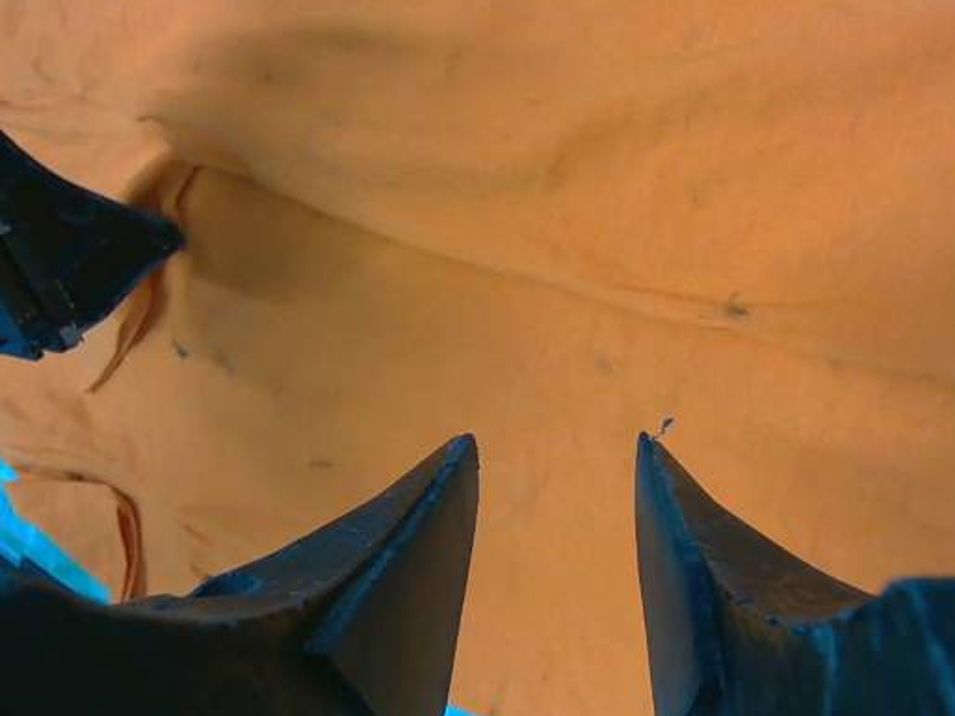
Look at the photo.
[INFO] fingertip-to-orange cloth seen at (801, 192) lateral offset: 0.069 m right.
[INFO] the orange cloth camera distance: 0.210 m.
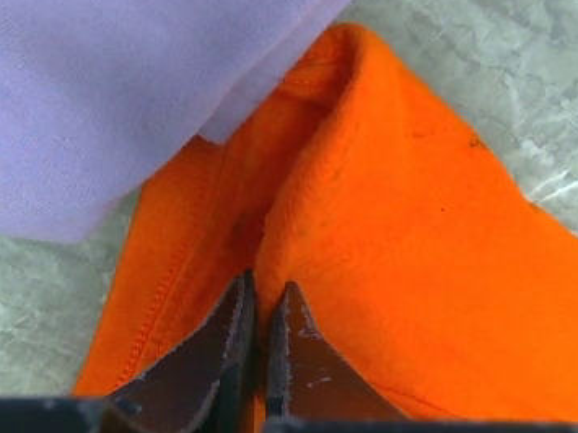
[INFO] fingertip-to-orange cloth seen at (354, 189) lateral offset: 0.021 m right.
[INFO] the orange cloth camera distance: 0.166 m.
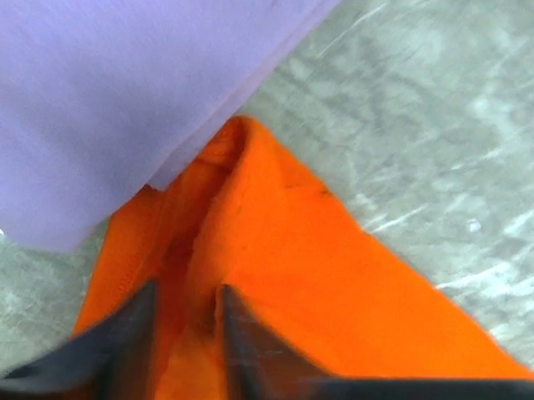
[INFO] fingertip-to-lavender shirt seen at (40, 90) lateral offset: 0.039 m left.
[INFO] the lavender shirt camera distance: 0.119 m.
